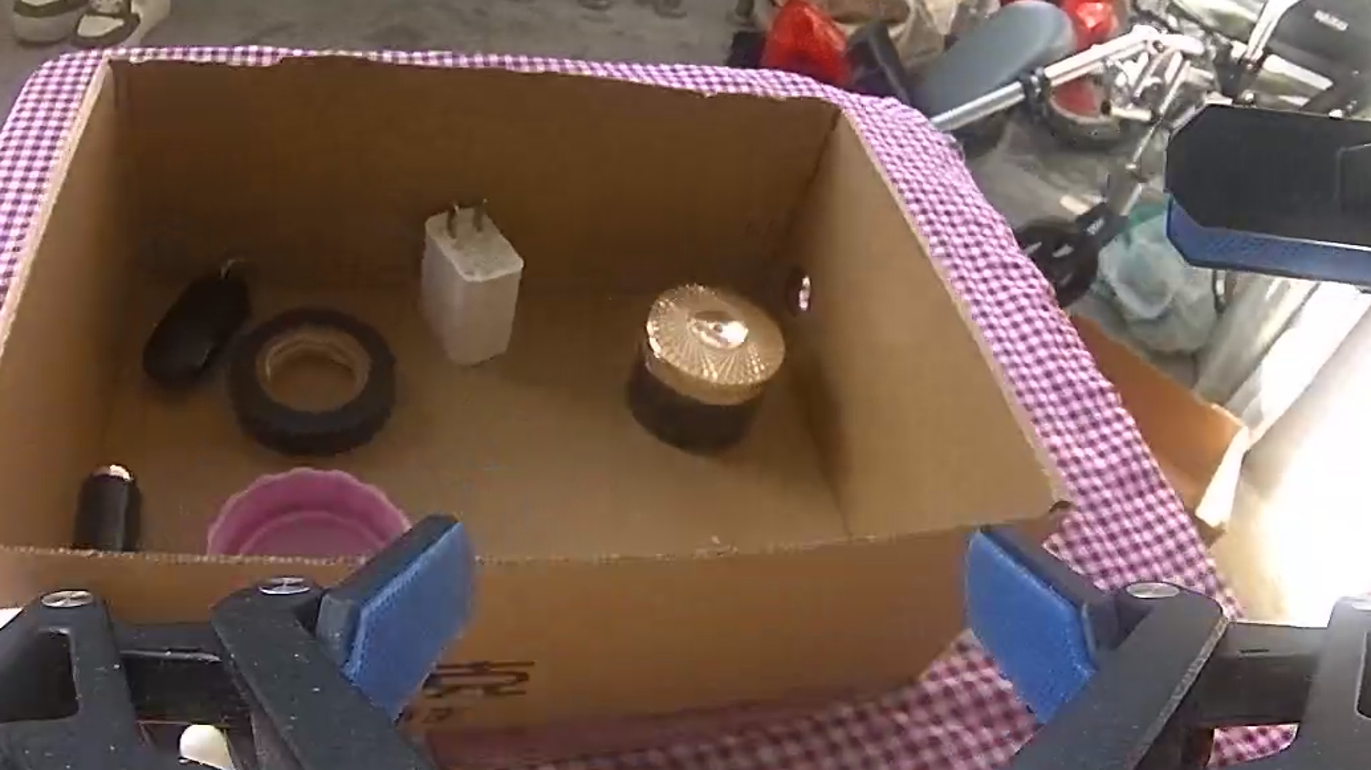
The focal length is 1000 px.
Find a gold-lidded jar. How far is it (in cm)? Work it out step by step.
Location: (714, 347)
Edges: (665, 439), (737, 294)
Size in the image = √((737 − 665)² + (439 − 294)²) = 162 px
Actual size ≈ 6.3 cm
Depth = focal length × actual size ÷ size in the image = 1000 × 6.3 ÷ 162 = 38.9 cm
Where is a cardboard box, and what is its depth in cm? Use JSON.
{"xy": [647, 581], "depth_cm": 23.1}
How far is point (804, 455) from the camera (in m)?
0.403
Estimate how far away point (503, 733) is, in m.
0.281
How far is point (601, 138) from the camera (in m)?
0.384
